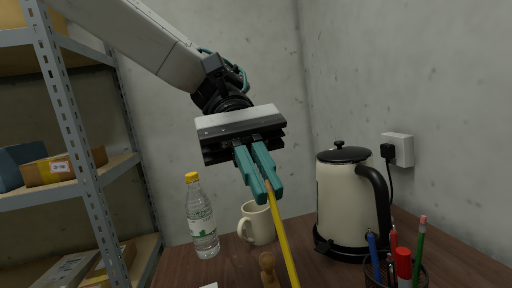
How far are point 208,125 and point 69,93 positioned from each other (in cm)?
59.7

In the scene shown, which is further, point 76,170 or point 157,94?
point 157,94

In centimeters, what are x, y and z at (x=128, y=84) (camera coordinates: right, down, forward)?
(-59.1, -27.6, 107.5)

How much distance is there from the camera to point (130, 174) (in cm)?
114.0

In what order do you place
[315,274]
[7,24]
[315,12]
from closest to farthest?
1. [315,274]
2. [7,24]
3. [315,12]

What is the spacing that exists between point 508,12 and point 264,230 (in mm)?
610

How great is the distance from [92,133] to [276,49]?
96.7cm

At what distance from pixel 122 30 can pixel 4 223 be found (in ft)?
4.492

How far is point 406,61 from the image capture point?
0.574 metres

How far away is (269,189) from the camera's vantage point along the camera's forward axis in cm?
23.2

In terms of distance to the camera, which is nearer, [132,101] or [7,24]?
[7,24]

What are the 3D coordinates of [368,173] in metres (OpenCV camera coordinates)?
(0.207, 0.054, 0.426)

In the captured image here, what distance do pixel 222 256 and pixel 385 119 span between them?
0.595 m

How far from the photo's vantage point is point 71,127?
64.3 cm

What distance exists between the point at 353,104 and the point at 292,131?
445mm

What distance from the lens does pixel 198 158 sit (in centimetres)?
118.2

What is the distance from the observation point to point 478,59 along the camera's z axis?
0.421m

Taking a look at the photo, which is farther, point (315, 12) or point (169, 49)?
point (315, 12)

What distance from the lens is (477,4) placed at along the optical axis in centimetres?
40.6

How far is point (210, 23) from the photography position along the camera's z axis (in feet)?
3.582

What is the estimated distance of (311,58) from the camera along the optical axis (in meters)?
1.095

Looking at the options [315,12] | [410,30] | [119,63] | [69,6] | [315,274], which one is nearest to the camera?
[69,6]

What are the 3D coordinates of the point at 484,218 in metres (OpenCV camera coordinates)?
(0.457, 0.149, 0.464)
